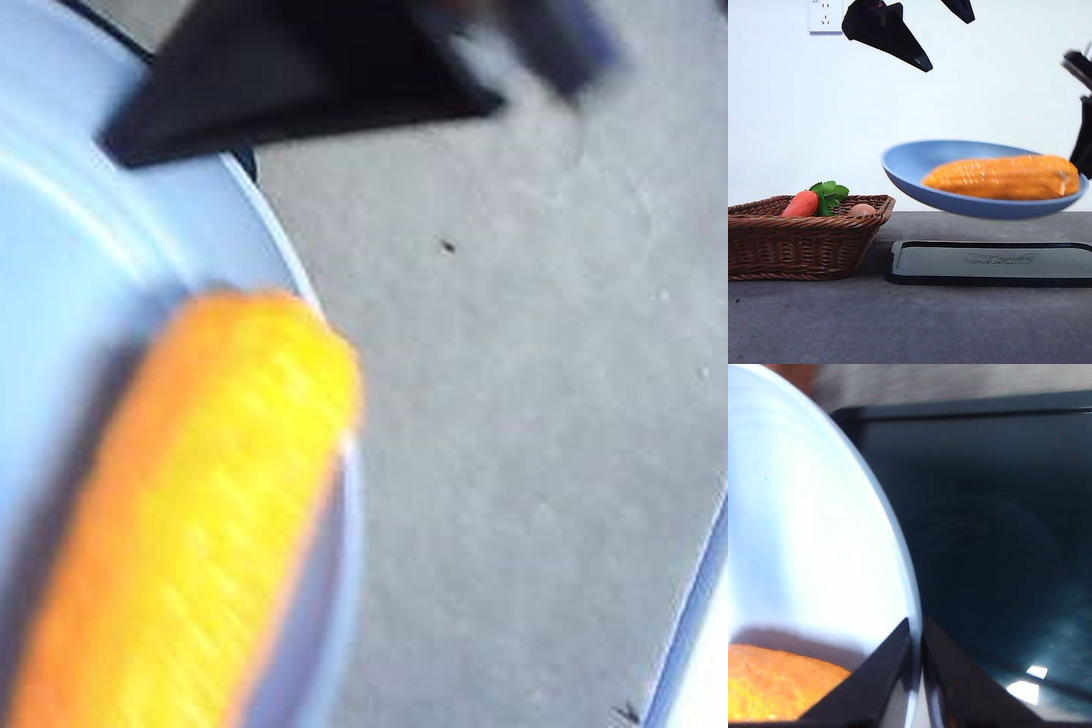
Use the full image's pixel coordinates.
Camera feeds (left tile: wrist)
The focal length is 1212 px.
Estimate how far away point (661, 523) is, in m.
0.413
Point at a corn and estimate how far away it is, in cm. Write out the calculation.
Position in the image: (175, 603)
Edges: (47, 577), (267, 661)
Size in pixels = √((267 - 47)² + (661 - 577)²) = 235 px
True size ≈ 5.3 cm
Depth = focal length × true size / size in pixels = 1212 × 5.3 / 235 = 27.3 cm
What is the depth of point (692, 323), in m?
0.437
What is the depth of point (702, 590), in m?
0.414
